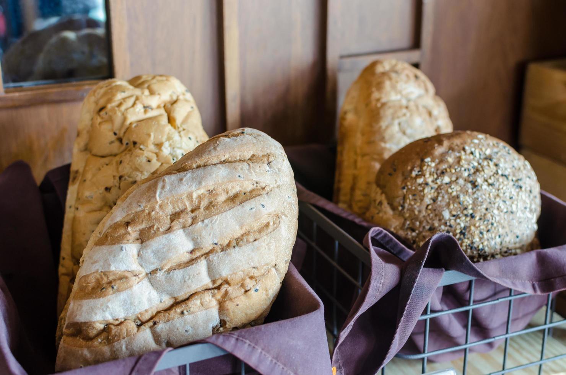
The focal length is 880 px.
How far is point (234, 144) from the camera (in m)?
0.740
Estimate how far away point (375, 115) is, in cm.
100.2
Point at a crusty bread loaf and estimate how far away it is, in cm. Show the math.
Location: (186, 252)
Endpoints: (56, 367), (287, 162)
Size in pixels = √((287 - 56)² + (367 - 162)²) = 309 px
True size ≈ 25.0 cm
Depth = focal length × true size / size in pixels = 880 × 25.0 / 309 = 71.2 cm
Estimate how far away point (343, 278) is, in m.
0.961
